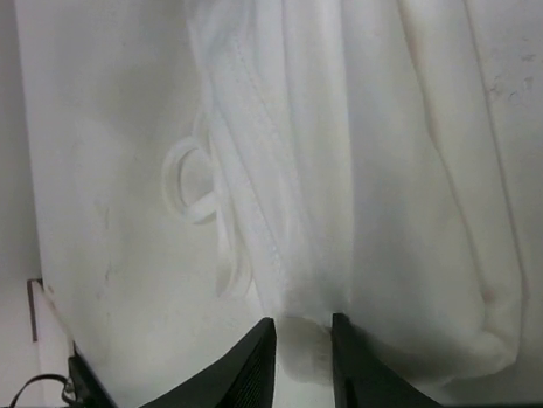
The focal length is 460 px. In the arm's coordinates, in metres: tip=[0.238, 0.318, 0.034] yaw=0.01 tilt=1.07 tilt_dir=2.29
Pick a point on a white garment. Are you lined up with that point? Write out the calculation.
White garment: at (346, 142)
Where the gripper would land if it went straight down: (330, 319)
Gap right in the picture ≈ 0.011 m
Gap up in the picture ≈ 0.057 m
Picture right, in the arm's axes = (cos(yaw), sin(yaw)) = (cos(0.01), sin(0.01)) = (1.000, 0.010)
Picture up, in the arm's axes = (-sin(yaw), cos(yaw)) = (-0.010, 1.000)
Move = gap right × picture right + gap up × picture up = 0.011 × (1.000, 0.010) + 0.057 × (-0.010, 1.000) = (0.010, 0.057) m
Goal = tip + move = (0.238, 0.318) + (0.010, 0.057) = (0.248, 0.375) m
Length of the move = √(0.010² + 0.057²) = 0.058 m
Lined up (within 0.02 m)? 0.058 ≥ 0.02, so no
